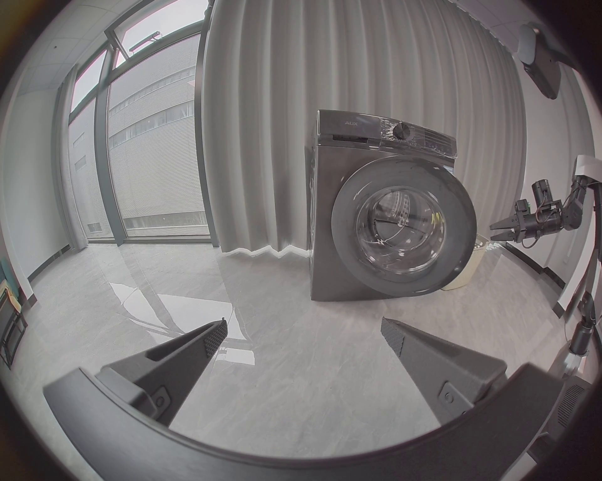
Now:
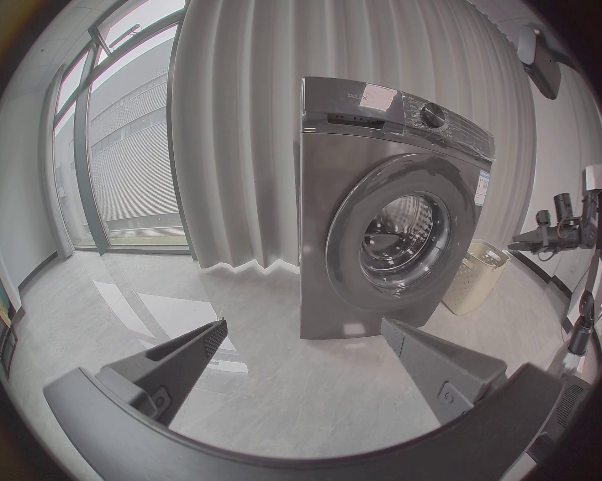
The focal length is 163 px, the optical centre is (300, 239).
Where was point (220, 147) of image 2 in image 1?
[245, 150]
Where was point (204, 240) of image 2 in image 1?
[227, 227]
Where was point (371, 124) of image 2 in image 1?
[359, 140]
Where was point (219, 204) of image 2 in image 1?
[242, 196]
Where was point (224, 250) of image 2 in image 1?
[244, 236]
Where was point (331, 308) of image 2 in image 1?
[335, 270]
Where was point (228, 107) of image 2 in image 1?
[252, 117]
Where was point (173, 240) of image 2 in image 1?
[193, 231]
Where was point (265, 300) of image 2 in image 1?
[280, 275]
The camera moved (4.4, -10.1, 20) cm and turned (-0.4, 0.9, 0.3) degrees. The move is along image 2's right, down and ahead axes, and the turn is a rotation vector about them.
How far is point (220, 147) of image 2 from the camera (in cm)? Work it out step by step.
Same point in image 1: (245, 150)
Lens distortion: too large to triangulate
Estimated depth ≈ 71.8 cm
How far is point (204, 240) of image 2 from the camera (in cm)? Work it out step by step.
Same point in image 1: (227, 227)
Lens distortion: too large to triangulate
Estimated depth ≈ 95.9 cm
